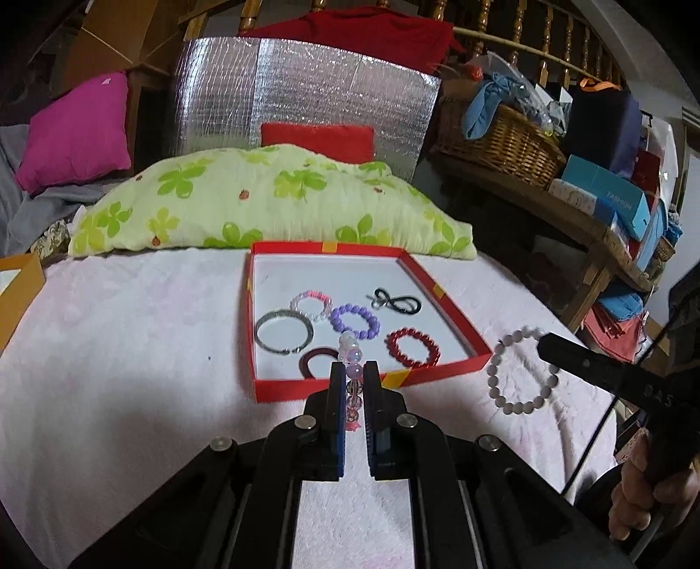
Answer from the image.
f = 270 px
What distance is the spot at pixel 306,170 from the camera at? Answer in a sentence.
The distance between the lens and the spot at pixel 306,170 is 51.3 cm.

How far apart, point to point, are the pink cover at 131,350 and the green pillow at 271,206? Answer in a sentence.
The 3D distance between the pink cover at 131,350 and the green pillow at 271,206 comes to 31.7 cm.

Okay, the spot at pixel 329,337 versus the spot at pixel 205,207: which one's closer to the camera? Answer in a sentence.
Of the spot at pixel 329,337 and the spot at pixel 205,207, the camera is closer to the spot at pixel 329,337.

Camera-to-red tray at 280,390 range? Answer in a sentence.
The distance from the camera to the red tray at 280,390 comes out to 20.8 cm.

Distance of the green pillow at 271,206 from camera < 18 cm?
no

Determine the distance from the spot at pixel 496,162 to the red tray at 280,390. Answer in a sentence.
The Euclidean distance from the spot at pixel 496,162 to the red tray at 280,390 measures 83.0 cm.

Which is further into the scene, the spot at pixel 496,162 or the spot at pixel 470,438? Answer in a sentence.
Of the spot at pixel 496,162 and the spot at pixel 470,438, the one farther from the camera is the spot at pixel 496,162.

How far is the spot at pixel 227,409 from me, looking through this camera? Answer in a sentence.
The distance from the camera to the spot at pixel 227,409 comes out to 20.0 cm.

